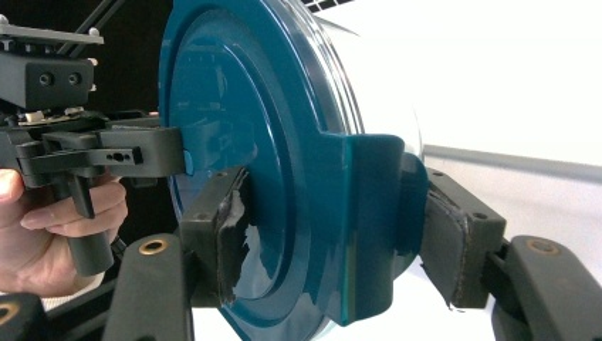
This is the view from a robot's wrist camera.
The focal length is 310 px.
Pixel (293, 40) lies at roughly 7.5 cm from the camera.
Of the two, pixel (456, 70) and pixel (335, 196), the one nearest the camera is pixel (335, 196).
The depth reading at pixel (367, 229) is 7.1 cm.
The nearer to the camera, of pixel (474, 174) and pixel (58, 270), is pixel (58, 270).
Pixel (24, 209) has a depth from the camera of 19.4 cm.
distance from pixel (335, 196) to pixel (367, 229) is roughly 1.1 cm
